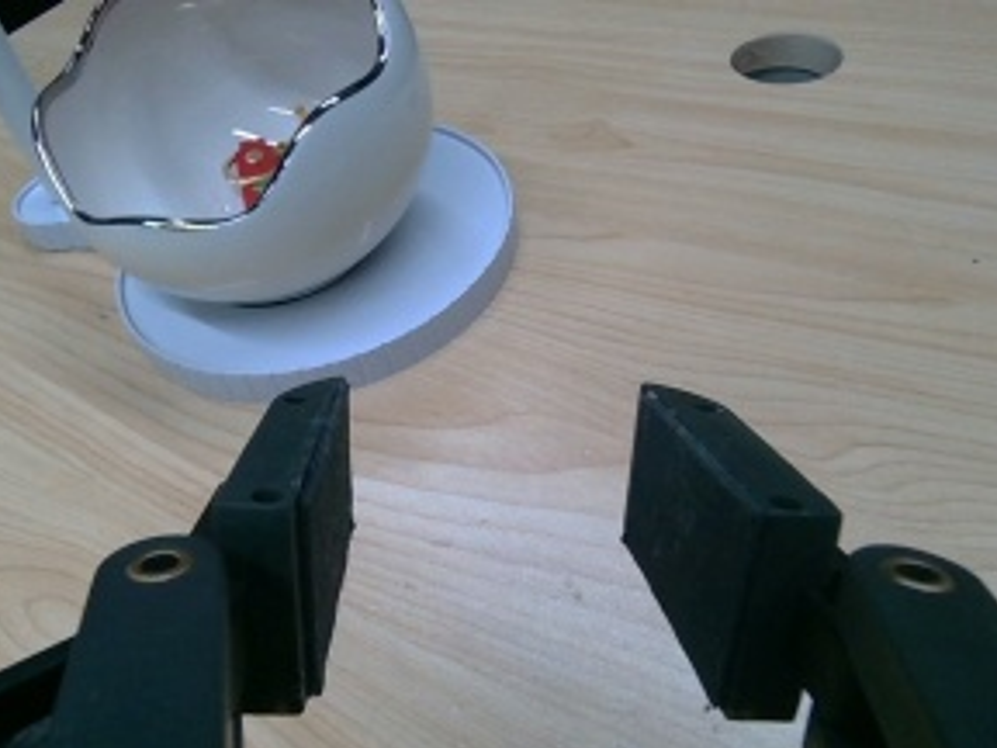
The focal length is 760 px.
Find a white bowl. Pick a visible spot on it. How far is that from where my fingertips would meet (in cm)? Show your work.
Where the fingertips would meet: at (491, 459), depth ≈ 11.2 cm
White bowl: at (237, 112), depth ≈ 32.0 cm
Ahead = object depth - fingertip depth = 32.0 - 11.2 = 20.8 cm
Right of the fingertips ≈ -9.2 cm
Down from the fingertips ≈ -13.6 cm
Distance = sqrt(ahead^2 + right^2 + down^2) = sqrt(20.8^2 + (-9.2)^2 + (-13.6)^2) = 26.5 cm
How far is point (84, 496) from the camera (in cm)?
26.0
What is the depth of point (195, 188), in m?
0.32
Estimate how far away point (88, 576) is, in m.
0.24
